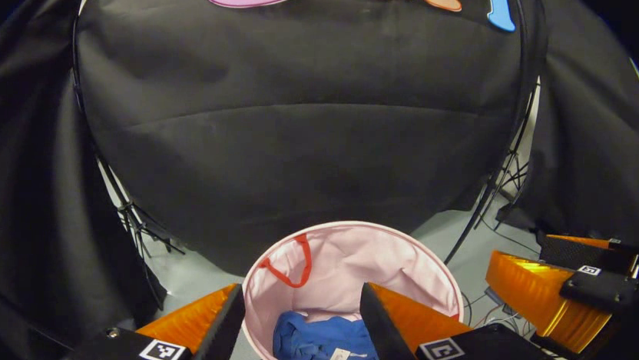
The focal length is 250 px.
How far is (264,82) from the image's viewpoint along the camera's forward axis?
497 millimetres

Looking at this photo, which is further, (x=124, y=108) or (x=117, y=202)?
(x=117, y=202)

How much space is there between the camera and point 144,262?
0.613 metres

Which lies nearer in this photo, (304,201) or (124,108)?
(124,108)

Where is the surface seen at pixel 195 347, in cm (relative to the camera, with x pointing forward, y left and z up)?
(6.8, 4.9, -7.7)

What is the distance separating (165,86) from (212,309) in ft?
1.799

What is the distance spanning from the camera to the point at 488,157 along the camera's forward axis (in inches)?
28.08

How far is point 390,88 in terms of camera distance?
1.804 feet

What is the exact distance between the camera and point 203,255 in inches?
29.57

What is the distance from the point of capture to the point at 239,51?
1.459 feet

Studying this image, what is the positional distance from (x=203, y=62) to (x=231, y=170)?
30.9 cm

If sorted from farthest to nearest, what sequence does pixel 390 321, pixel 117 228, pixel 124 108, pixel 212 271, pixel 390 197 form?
pixel 212 271 → pixel 390 197 → pixel 117 228 → pixel 124 108 → pixel 390 321

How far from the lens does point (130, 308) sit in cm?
47.5

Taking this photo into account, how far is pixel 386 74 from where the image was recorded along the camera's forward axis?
52.8 cm

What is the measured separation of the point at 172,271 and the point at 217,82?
0.863 m

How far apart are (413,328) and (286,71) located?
547 millimetres

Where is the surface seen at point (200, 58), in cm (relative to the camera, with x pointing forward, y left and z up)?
(42.9, 25.4, 30.8)
